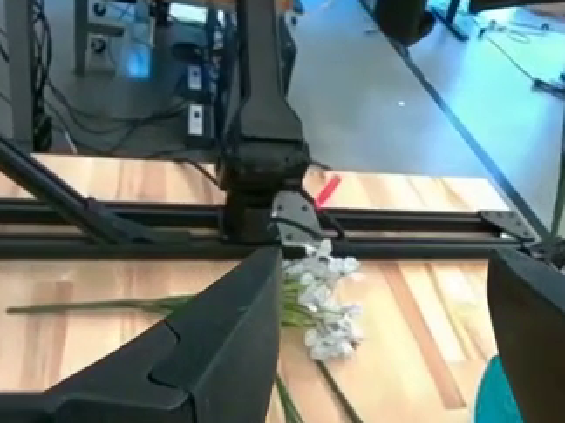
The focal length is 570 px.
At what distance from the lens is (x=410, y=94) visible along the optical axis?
327.7cm

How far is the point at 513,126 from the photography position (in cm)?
319.4

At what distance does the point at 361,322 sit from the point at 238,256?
0.152 m

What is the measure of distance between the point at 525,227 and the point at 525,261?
0.712 m

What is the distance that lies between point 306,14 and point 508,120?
174.1 centimetres

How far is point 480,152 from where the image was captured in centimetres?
282.8

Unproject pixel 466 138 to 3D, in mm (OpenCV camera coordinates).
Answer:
(983, -390, 2910)

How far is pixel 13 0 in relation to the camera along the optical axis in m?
1.453

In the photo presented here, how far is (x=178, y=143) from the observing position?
227.5cm

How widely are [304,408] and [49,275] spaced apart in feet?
0.909

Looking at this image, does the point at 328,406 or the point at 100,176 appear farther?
the point at 100,176

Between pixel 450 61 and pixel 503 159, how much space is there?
1.394m

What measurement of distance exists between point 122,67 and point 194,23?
0.403 metres

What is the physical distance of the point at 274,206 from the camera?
653 mm

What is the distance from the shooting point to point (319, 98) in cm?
300.0

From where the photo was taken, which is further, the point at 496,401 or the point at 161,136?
the point at 161,136

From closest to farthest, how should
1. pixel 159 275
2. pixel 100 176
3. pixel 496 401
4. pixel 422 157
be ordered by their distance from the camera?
pixel 496 401
pixel 159 275
pixel 100 176
pixel 422 157

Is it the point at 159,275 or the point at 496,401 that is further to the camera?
the point at 159,275

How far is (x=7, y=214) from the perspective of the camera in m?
0.612

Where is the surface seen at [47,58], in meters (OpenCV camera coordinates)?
(-0.649, -0.432, 1.636)

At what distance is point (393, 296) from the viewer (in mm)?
629

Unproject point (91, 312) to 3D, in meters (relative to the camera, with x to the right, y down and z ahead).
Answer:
(-0.174, 0.093, 0.551)

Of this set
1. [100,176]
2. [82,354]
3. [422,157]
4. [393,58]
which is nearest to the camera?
[82,354]
